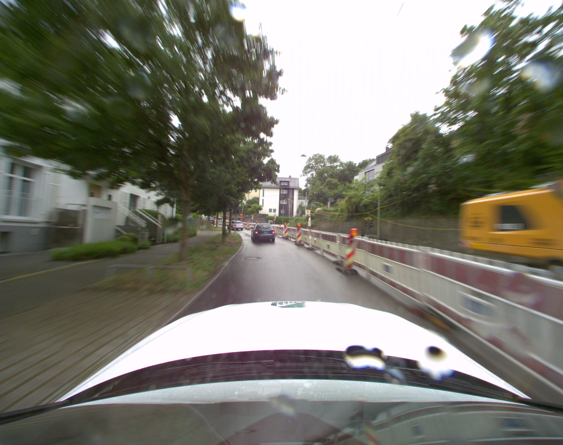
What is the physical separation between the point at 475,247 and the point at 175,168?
767 centimetres

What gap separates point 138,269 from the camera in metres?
5.67

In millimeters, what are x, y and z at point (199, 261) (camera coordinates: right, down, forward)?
(-2733, 1275, 6727)

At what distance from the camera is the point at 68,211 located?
9.49 m

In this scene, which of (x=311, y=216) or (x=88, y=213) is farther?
(x=311, y=216)

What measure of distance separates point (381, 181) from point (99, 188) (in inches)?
760

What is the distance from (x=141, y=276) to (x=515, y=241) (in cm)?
743

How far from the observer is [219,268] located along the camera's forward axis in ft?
21.5

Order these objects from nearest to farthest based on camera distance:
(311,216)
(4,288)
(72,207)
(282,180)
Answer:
(4,288) < (72,207) < (311,216) < (282,180)

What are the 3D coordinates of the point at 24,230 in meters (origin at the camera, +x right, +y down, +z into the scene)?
(-10.04, 0.36, 8.10)

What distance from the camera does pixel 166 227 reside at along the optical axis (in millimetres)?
13657

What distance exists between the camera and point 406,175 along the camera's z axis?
13020mm

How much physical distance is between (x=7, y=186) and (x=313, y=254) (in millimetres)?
11787

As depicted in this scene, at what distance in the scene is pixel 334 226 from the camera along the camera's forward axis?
2699 cm

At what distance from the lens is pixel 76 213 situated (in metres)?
9.94

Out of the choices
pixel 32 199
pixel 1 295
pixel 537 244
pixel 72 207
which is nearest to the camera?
pixel 537 244

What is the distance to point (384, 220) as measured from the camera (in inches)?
729

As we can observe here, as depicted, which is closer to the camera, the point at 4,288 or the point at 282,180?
the point at 4,288

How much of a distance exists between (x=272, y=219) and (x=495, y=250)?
50181mm

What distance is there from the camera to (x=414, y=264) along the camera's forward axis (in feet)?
12.0

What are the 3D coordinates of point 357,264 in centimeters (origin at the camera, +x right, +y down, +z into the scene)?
(219, 131, 641)

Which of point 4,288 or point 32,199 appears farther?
point 32,199

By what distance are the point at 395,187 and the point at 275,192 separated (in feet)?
141
